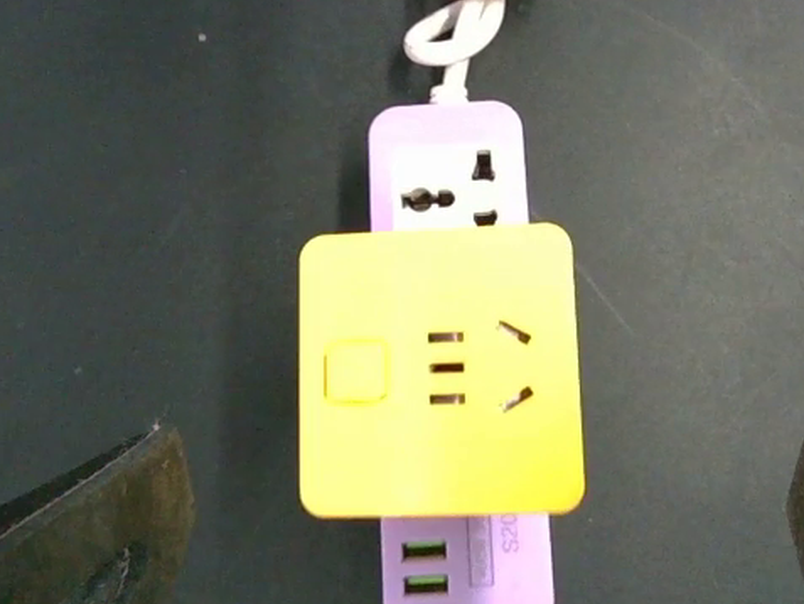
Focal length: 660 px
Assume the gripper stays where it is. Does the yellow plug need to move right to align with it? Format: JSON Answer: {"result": true}
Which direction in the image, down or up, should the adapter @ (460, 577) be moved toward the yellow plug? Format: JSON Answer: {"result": "up"}
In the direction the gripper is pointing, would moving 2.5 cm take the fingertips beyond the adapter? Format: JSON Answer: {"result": false}
